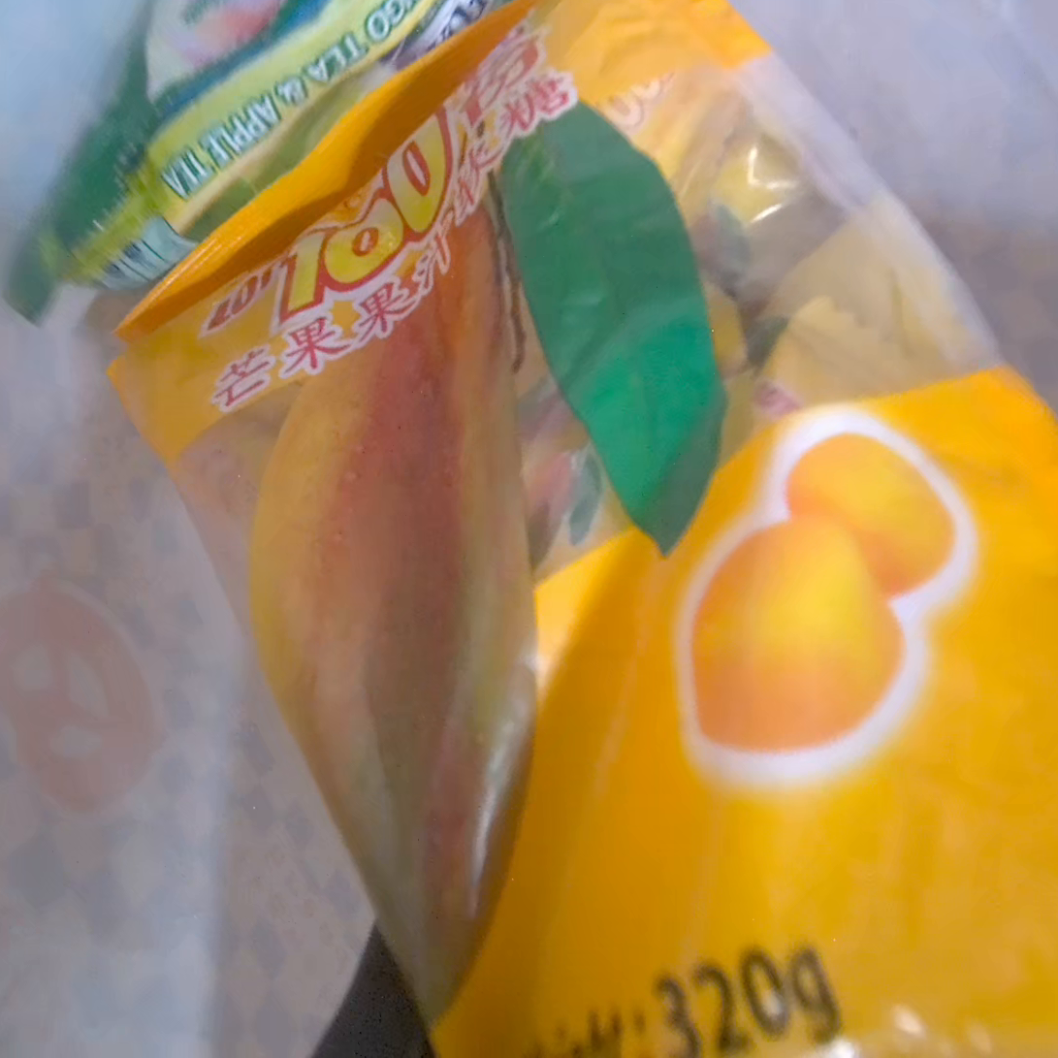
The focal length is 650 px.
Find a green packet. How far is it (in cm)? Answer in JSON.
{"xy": [212, 118], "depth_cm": 12.3}
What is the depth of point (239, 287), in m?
0.12
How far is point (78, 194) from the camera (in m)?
0.13
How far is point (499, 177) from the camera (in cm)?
9.2
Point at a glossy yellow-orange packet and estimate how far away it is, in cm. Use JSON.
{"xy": [639, 441], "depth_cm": 6.7}
